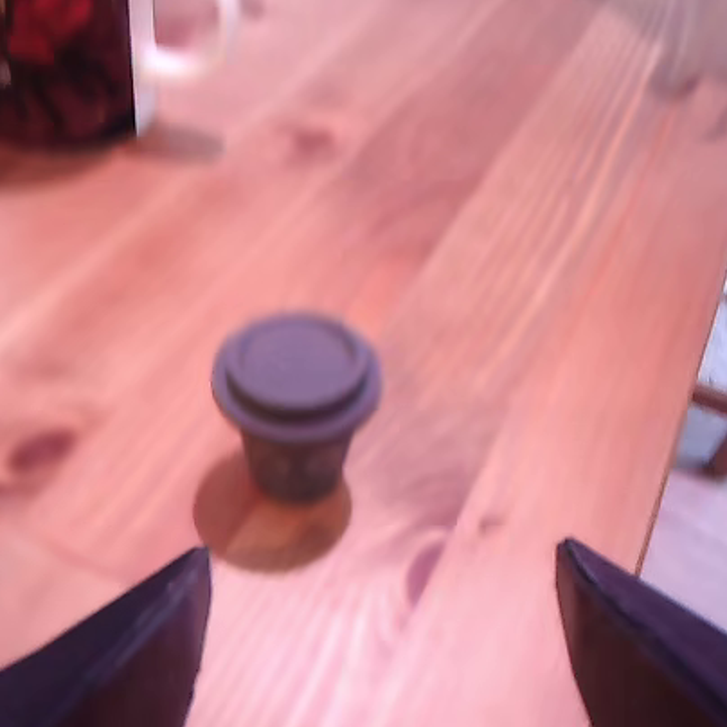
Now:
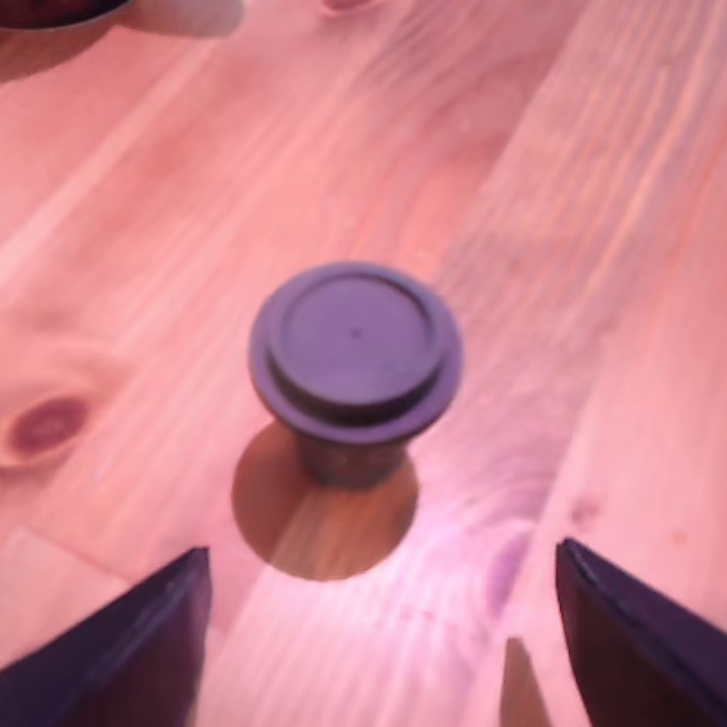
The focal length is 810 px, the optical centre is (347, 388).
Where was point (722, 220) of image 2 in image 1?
[611, 307]
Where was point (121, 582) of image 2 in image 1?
[94, 575]
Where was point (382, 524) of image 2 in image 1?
[319, 532]
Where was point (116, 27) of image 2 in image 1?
[118, 154]
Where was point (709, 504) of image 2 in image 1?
[596, 522]
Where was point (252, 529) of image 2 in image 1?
[209, 534]
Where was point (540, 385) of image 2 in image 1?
[457, 428]
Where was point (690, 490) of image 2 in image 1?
[579, 510]
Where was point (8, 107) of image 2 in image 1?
[24, 211]
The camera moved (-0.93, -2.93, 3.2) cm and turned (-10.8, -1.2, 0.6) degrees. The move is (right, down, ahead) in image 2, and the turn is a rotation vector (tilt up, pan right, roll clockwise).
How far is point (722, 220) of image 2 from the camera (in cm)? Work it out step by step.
Same point in image 1: (611, 307)
Lens distortion: small
With the camera's turn undone = (611, 307) rotated by (10.8, 1.2, -0.6) degrees = (639, 144)
Parallax in x = 639 - 722 = -83 px
Pixels from centre = 639 - 347 = 292 px
Depth = (focal length * move right - pixels from centre * move ahead) / parallax = (810 * (-0.93) - 292 * 3.2) / (-83) = (-753.3 - 934.4) / (-83) = -1687.7 / (-83) = 20.3 cm
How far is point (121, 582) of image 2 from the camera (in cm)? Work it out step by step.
Same point in image 1: (94, 575)
Lens distortion: small
With the camera's turn undone = (94, 575) rotated by (10.8, 1.2, -0.6) degrees = (120, 421)
Parallax in y = 421 - 582 = -161 px
Pixels from centre = 421 - 388 = 33 px
Depth = (focal length * move down - pixels from centre * move ahead) / parallax = (810 * (-2.93) - 33 * 3.2) / (-161) = (-2373.3 - 105.6) / (-161) = -2478.9 / (-161) = 15.4 cm
